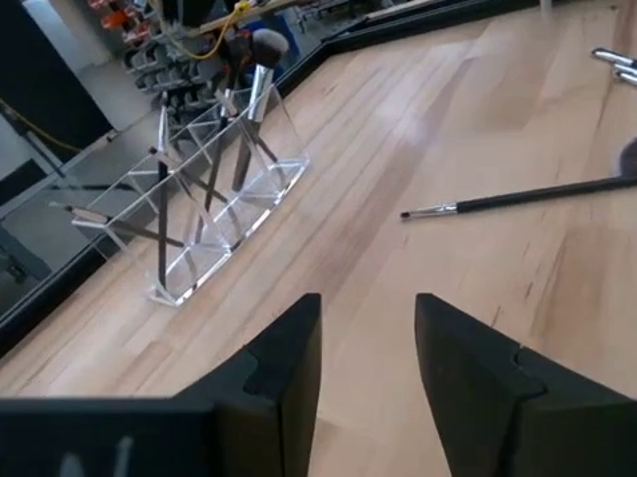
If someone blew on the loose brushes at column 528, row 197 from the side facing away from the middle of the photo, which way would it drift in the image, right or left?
left
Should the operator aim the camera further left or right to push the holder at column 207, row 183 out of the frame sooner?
right
